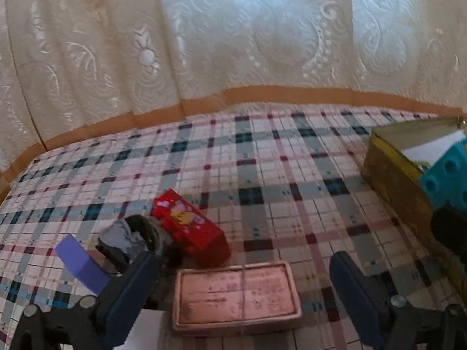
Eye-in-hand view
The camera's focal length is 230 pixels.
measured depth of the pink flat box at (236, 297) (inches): 5
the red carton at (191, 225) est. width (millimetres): 27
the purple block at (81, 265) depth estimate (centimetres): 12
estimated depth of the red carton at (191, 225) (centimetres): 15
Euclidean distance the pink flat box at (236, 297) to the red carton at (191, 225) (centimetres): 5
